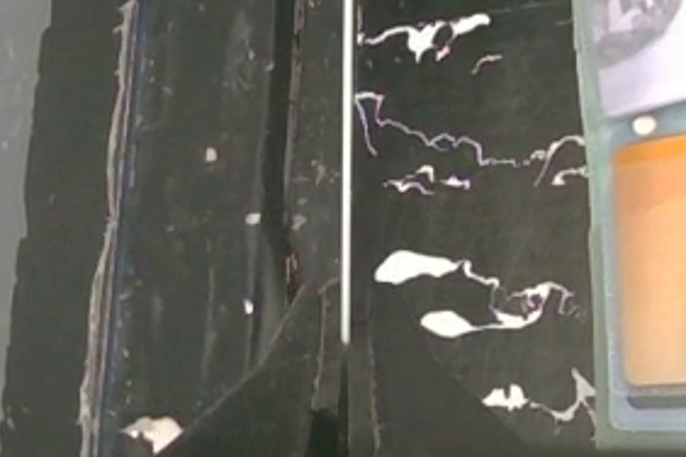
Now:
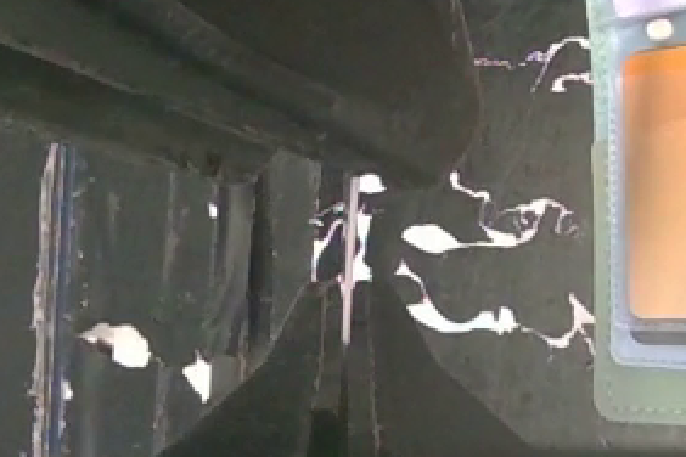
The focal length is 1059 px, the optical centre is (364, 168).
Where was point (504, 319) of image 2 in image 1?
[514, 396]
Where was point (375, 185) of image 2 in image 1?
[396, 273]
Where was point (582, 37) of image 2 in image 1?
[578, 135]
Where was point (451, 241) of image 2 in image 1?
[464, 325]
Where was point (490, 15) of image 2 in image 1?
[497, 119]
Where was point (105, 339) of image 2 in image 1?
[146, 433]
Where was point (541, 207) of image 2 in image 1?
[545, 290]
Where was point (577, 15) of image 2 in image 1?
[573, 116]
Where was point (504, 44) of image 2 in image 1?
[510, 145]
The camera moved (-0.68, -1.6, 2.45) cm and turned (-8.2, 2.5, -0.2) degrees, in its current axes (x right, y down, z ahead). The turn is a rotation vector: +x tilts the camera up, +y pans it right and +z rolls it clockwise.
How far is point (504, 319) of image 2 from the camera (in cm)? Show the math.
Same point in image 1: (514, 396)
Lens distortion: small
With the camera's turn undone = (514, 396) rotated by (8.2, -2.5, 0.2) degrees = (464, 241)
Disparity in y = 241 - 319 = -78 px
Pixels from centre = 241 - 168 = 73 px
Depth = (focal length × move down - pixels from centre × move ahead) / disparity = (1059 × (-1.6) - 73 × 2.45) / (-78) = (-1694.4 - 178.85) / (-78) = -1873.25 / (-78) = 24.0 cm
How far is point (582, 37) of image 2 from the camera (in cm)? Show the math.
Same point in image 1: (578, 135)
Lens distortion: small
With the camera's turn undone = (578, 135) rotated by (8.2, -2.5, 0.2) degrees = (533, -17)
Disparity in y = -17 - 37 = -54 px
Pixels from centre = -17 - 168 = -185 px
Depth = (focal length × move down - pixels from centre × move ahead) / disparity = (1059 × (-1.6) - (-185) × 2.45) / (-54) = (-1694.4 - (-453.25)) / (-54) = -1241.15 / (-54) = 23.0 cm
